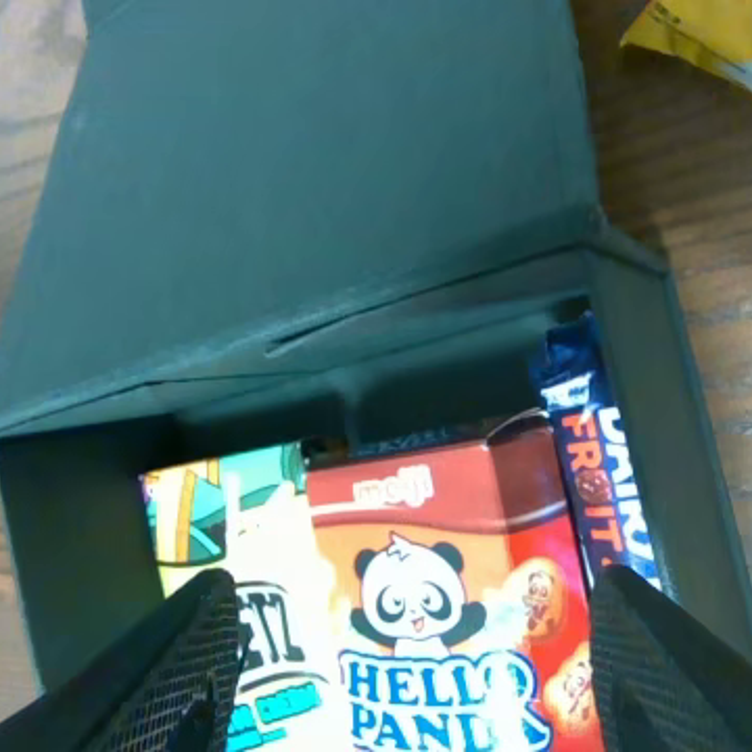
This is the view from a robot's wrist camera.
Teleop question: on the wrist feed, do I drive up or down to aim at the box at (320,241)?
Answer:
up
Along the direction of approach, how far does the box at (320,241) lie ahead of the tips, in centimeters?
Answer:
7.9
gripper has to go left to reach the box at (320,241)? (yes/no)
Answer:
yes
